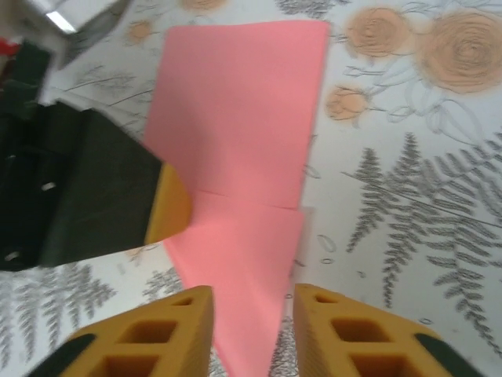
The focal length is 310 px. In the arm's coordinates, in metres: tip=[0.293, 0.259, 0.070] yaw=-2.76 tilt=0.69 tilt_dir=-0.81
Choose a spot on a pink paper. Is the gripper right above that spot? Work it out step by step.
Pink paper: pixel (234, 105)
Where the gripper would land: (288, 279)
Gap right in the image ≈ -0.027 m
Gap up in the image ≈ 0.092 m
Image right, in the arm's axes = (cos(yaw), sin(yaw)) = (cos(-2.76), sin(-2.76)) = (-0.928, -0.372)
Image up, in the arm's axes = (-sin(yaw), cos(yaw)) = (0.372, -0.928)
Move = gap right × image right + gap up × image up = -0.027 × (-0.928, -0.372) + 0.092 × (0.372, -0.928) = (0.059, -0.075) m
Target = tip + move = (0.293, 0.259) + (0.059, -0.075) = (0.352, 0.184) m
Distance to move = √(0.059² + (-0.075)²) = 0.095 m
Lined up (within 0.02 m)? 0.095 ≥ 0.02, so no
